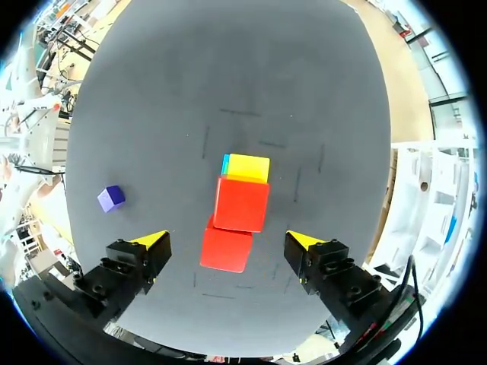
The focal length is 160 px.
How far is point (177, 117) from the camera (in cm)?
20.0
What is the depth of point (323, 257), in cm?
6.2
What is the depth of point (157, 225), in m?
0.215
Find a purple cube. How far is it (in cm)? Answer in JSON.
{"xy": [110, 198], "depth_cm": 18.2}
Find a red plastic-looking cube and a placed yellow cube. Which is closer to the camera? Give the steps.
Red plastic-looking cube: at (240, 201), depth ≈ 9.3 cm
Placed yellow cube: at (242, 165), depth ≈ 11.7 cm
Comparison: 9.3 < 11.7
Answer: red plastic-looking cube
